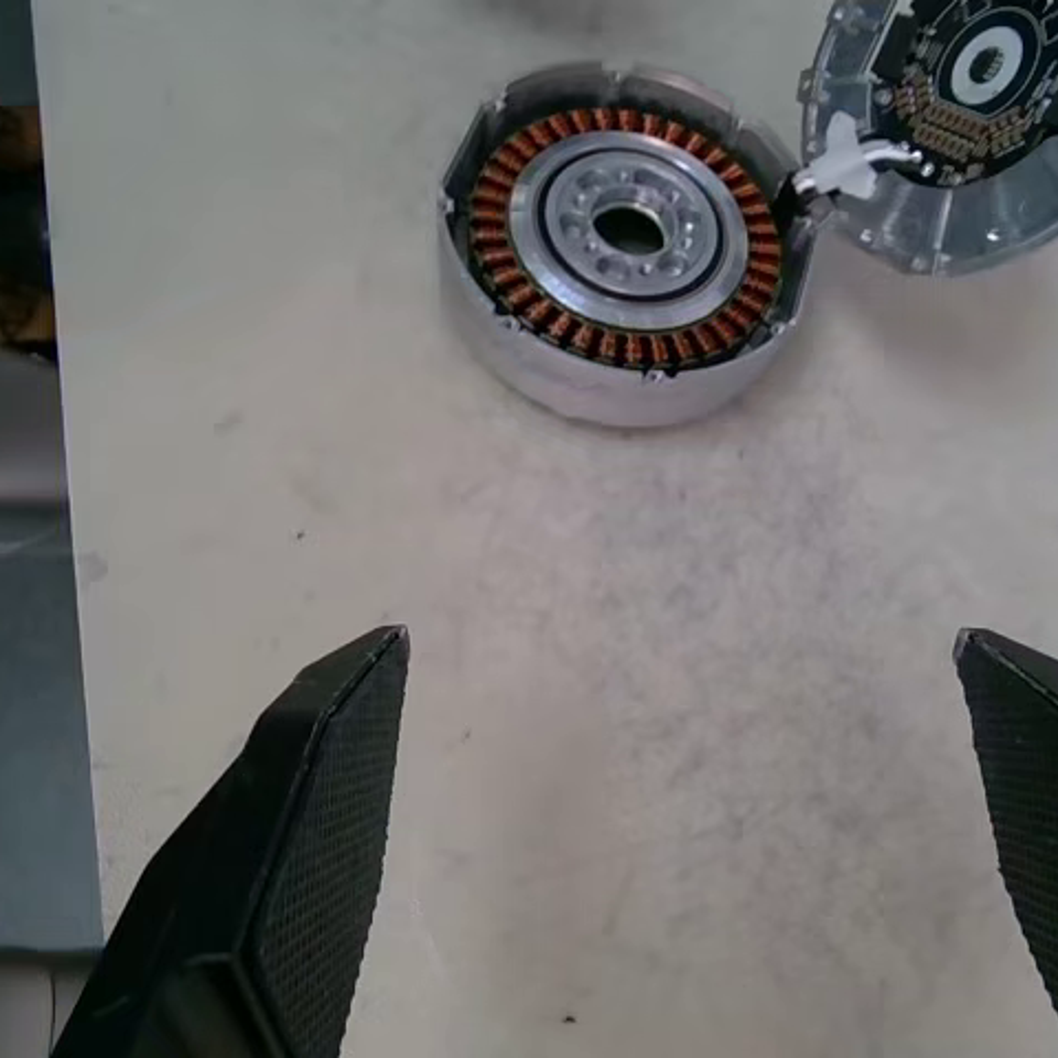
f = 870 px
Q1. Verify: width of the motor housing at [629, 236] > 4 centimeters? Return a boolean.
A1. True

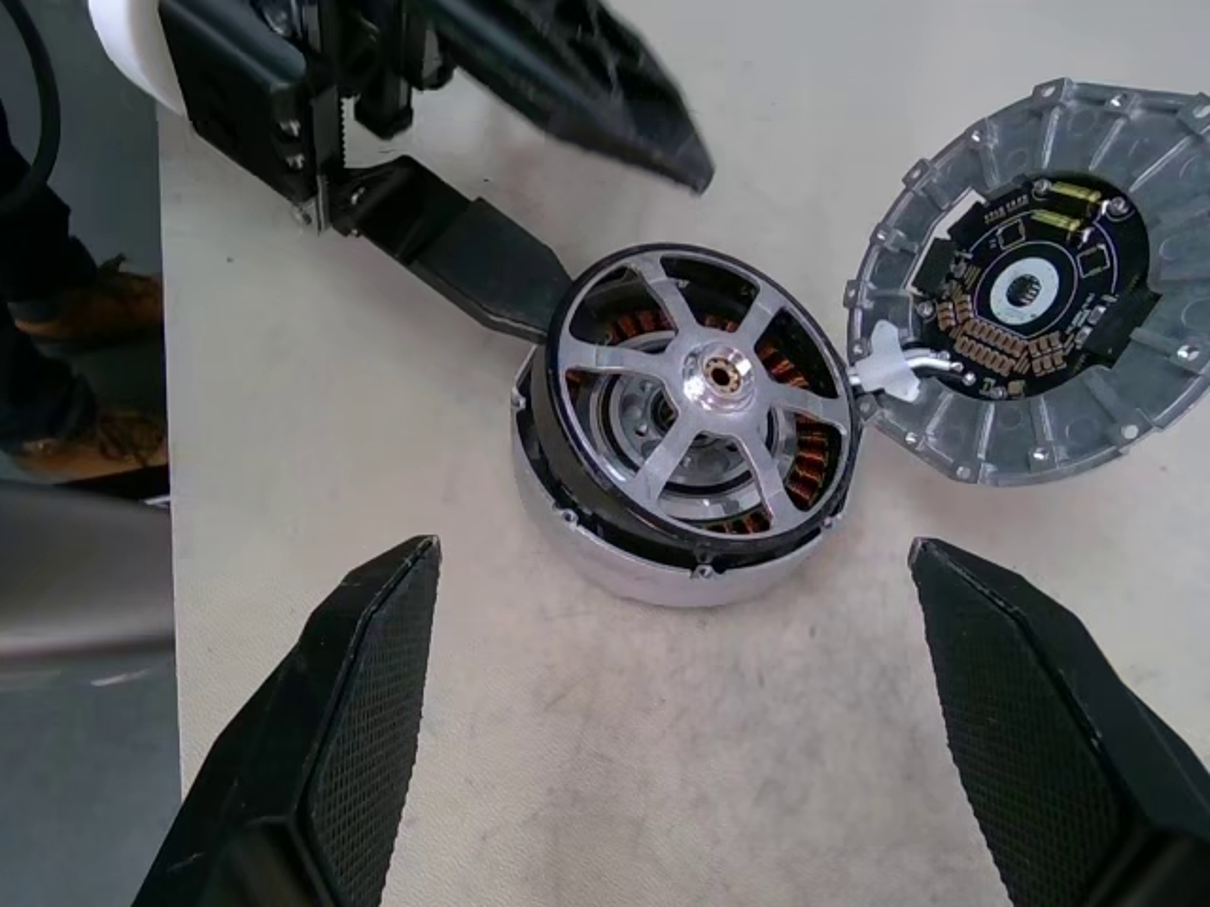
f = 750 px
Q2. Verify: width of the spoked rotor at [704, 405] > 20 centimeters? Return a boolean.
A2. False

